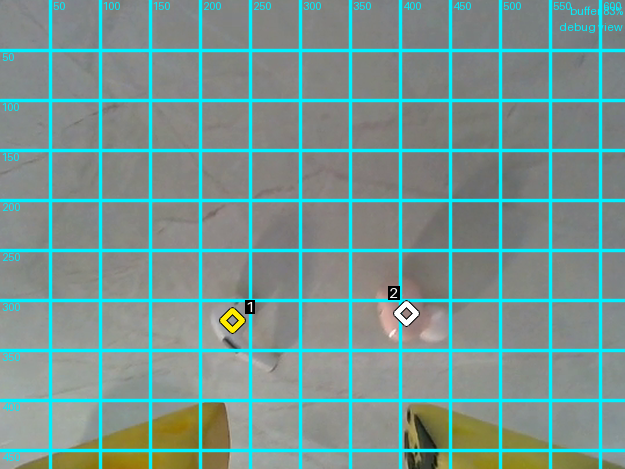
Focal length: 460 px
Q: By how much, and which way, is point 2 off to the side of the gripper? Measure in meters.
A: right 0.030 metres
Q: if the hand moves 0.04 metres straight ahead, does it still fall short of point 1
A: yes
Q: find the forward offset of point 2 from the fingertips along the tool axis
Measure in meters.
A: approx. 0.061 metres
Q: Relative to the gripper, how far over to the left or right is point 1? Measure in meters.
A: left 0.030 metres
